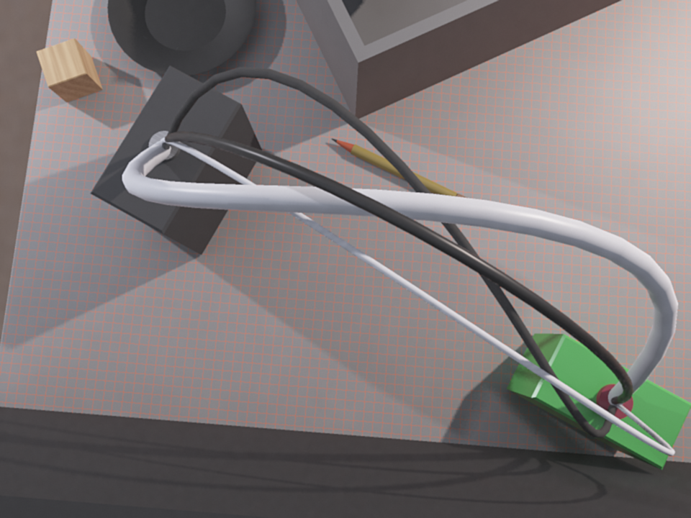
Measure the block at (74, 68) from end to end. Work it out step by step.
True size ≈ 4.5 cm
Endpoints: (45, 79), (93, 62)
Apparent size = sqrt((93 - 45)^2 + (79 - 62)^2) = 51 px
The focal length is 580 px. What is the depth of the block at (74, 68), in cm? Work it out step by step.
Depth = focal length * true size / apparent size = 580 * 4.5 / 51 = 51.2 cm
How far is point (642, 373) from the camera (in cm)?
40.0
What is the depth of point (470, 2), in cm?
43.9
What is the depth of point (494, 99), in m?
0.555
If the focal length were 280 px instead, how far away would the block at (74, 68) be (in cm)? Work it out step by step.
Depth = focal length * true size / apparent size = 280 * 4.5 / 51 = 24.7 cm
